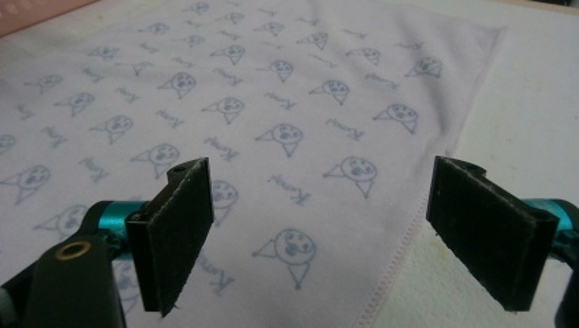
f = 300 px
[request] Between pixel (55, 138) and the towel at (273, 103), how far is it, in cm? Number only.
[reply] 16.0
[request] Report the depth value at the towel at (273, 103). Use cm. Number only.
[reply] 22.3
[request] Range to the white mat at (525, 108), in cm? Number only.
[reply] 20.5
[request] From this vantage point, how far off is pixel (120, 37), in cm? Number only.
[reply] 31.2
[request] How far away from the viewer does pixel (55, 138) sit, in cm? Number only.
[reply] 21.3
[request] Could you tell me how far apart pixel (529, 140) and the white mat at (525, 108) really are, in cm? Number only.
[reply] 3.3
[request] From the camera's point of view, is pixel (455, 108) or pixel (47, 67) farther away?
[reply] pixel (47, 67)
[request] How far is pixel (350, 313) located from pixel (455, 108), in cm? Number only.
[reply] 16.0
